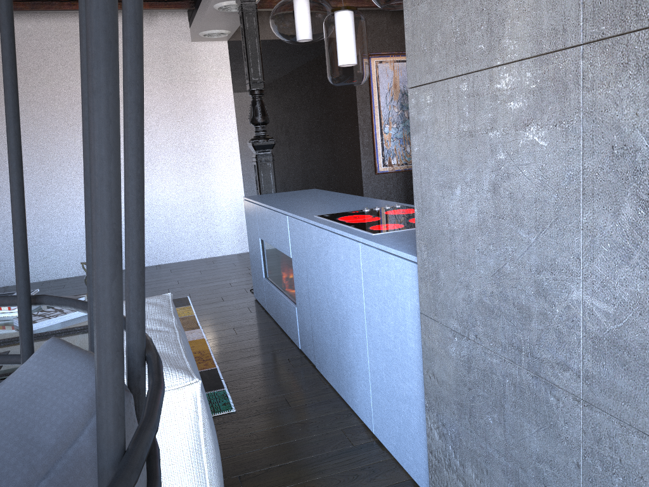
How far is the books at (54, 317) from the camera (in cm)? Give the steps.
Edge pixels: (15, 330), (79, 311)
Physical span ≈ 35.5 cm
Span in the image = √((79 − 15)² + (330 − 311)²) = 67 px
Focal length ≈ 560 px
Depth = focal length × physical span / span in the image = 560 × 35.5 / 67 = 296.7 cm
